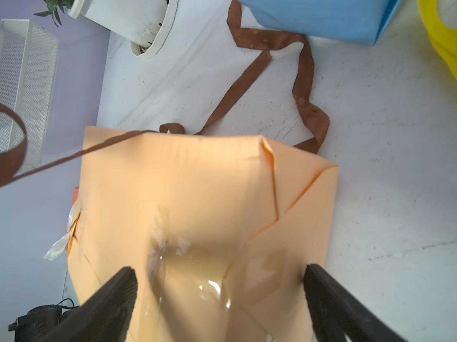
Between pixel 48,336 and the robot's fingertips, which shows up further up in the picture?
the robot's fingertips
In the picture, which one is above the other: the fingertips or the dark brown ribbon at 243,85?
the dark brown ribbon at 243,85
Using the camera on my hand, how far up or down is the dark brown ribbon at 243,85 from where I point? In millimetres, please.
65 up
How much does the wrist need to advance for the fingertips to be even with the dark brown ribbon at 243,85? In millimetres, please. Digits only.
203
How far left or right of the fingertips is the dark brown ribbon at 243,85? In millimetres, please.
32 right
